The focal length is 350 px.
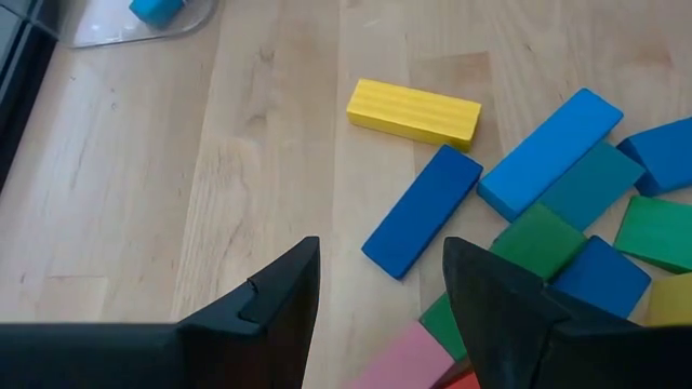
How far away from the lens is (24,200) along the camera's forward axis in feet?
0.810

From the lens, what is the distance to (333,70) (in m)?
0.231

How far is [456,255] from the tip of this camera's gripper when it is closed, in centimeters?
2.5

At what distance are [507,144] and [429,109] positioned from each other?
1.83 inches

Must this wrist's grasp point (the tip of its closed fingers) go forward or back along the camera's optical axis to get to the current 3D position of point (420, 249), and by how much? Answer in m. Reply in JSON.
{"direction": "forward", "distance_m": 0.062}

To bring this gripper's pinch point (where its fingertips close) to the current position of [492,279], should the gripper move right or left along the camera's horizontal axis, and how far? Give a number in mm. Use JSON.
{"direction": "right", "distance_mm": 21}

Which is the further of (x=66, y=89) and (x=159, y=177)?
(x=66, y=89)

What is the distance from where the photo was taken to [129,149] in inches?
9.60

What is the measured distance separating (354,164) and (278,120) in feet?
0.201

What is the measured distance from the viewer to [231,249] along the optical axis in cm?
20.4

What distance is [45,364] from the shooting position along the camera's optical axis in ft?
0.122

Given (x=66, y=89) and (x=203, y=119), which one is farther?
(x=66, y=89)

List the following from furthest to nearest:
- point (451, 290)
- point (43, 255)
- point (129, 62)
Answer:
point (129, 62), point (43, 255), point (451, 290)

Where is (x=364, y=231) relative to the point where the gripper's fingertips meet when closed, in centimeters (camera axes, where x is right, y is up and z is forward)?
(-0.1, 0.1, 8.2)

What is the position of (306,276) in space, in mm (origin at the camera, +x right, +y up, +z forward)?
(-10, -19, 85)

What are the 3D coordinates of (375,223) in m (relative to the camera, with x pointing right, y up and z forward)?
(0.015, -0.014, 0.192)

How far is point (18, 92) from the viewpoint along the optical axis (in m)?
0.271

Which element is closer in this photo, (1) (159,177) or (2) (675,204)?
(2) (675,204)

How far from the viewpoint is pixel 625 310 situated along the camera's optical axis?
0.479 feet

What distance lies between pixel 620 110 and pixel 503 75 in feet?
0.205

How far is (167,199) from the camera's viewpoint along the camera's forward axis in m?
0.224

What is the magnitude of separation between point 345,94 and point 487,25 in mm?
99

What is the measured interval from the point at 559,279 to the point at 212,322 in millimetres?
148

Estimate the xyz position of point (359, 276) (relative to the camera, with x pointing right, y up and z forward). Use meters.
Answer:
(0.006, -0.041, 0.184)

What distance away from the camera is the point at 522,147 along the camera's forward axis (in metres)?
0.176

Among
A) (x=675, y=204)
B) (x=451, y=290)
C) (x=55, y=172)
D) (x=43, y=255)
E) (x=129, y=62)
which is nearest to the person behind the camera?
(x=451, y=290)

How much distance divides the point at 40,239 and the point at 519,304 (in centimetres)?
29.2
